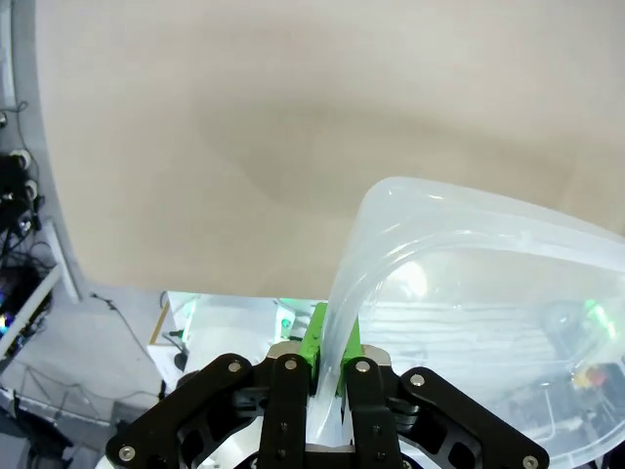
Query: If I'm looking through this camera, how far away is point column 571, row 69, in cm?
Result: 24.5 centimeters
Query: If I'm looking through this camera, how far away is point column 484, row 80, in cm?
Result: 26.0 centimeters
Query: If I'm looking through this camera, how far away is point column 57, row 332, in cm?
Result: 172.6 centimeters
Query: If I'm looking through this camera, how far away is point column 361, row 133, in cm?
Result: 29.0 centimeters
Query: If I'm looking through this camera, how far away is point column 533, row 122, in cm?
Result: 27.7 centimeters
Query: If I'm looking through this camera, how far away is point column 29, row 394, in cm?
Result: 220.8 centimeters
